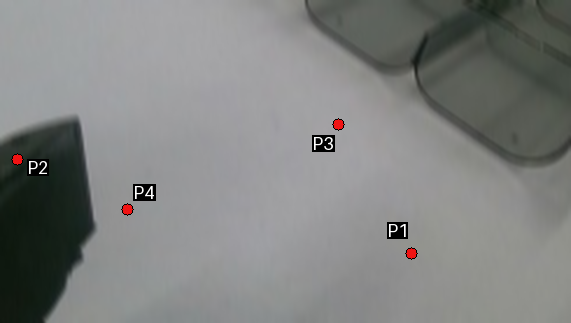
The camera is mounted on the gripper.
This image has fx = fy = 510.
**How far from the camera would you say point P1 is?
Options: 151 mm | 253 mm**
151 mm

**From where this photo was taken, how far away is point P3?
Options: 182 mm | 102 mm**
182 mm

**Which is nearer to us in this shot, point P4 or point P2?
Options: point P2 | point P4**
point P2

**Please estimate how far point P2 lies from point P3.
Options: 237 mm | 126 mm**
126 mm

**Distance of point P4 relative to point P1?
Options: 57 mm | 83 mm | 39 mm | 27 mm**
83 mm

